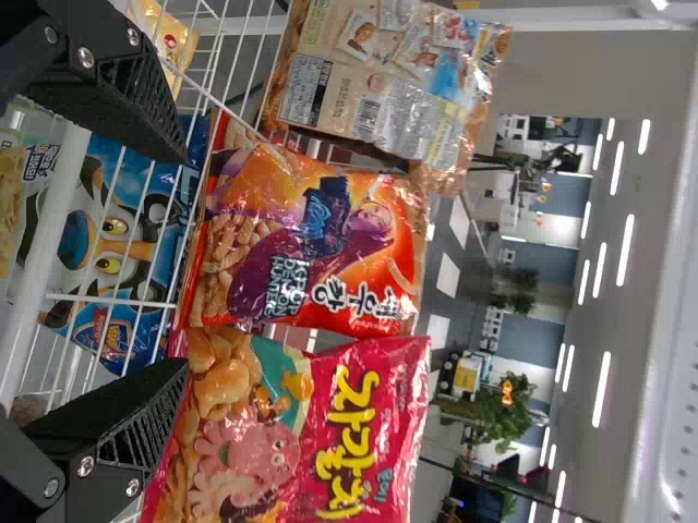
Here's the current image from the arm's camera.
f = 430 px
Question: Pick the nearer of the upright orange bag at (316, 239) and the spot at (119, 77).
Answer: the spot at (119, 77)

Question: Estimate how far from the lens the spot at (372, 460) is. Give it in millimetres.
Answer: around 365 millimetres

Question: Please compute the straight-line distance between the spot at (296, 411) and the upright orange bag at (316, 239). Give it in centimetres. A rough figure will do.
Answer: around 14 centimetres

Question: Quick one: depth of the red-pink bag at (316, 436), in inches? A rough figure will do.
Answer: around 14 inches

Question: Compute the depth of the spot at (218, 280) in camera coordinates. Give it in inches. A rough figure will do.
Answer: around 13 inches

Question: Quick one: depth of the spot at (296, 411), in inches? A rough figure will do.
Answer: around 13 inches

